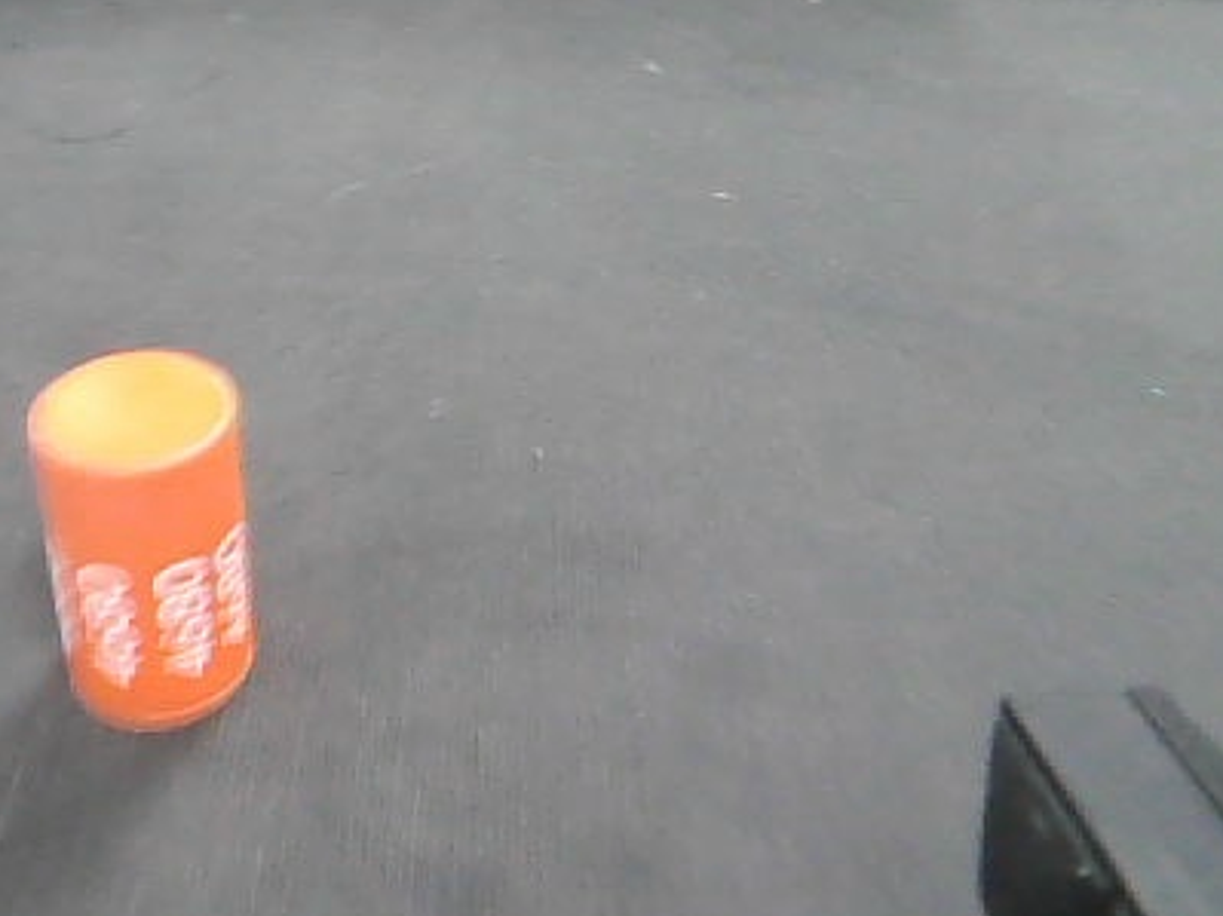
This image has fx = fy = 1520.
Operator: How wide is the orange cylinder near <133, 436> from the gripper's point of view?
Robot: About 43 mm across.
